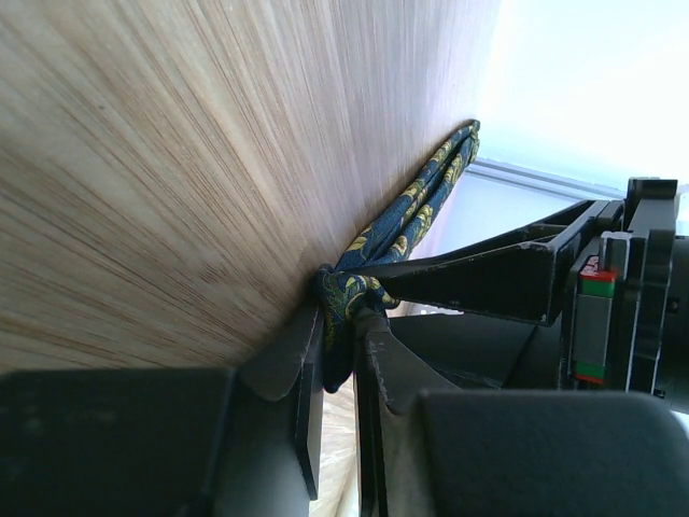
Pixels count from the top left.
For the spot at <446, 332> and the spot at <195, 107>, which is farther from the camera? the spot at <446, 332>
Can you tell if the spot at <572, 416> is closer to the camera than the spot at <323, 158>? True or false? true
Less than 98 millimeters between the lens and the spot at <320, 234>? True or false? false
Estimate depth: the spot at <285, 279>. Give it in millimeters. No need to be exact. 123 millimeters
